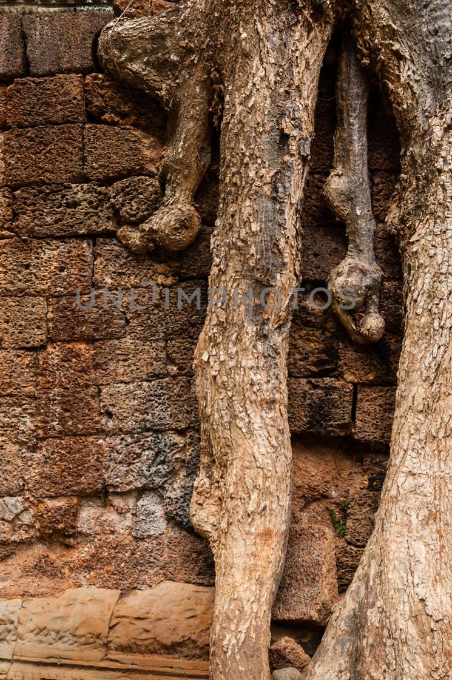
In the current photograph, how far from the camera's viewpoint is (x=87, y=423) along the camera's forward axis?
8.60 feet

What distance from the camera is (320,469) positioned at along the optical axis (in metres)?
2.58

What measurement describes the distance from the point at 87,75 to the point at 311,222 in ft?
3.80

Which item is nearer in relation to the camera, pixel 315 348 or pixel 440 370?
pixel 440 370

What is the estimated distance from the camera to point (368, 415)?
2518mm

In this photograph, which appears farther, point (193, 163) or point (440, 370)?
point (193, 163)

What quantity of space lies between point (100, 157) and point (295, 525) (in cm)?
168

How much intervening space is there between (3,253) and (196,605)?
160cm

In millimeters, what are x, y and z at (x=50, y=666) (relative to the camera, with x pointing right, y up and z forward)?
(-650, -1204, 2472)

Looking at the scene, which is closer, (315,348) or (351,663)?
(351,663)

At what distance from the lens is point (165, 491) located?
2610 millimetres

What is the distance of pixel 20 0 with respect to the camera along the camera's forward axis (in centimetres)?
289

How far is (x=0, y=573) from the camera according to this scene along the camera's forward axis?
2638 millimetres

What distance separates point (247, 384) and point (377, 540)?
0.66 metres

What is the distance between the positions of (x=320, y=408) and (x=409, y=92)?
122cm

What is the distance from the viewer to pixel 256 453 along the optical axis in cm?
227

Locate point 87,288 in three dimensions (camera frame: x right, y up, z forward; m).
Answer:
(-0.58, 0.22, 2.67)

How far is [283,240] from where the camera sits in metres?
2.34

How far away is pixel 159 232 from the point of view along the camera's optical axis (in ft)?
8.44

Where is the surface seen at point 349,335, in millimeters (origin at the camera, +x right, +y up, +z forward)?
(482, 19, 2536)

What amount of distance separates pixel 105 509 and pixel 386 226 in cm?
158
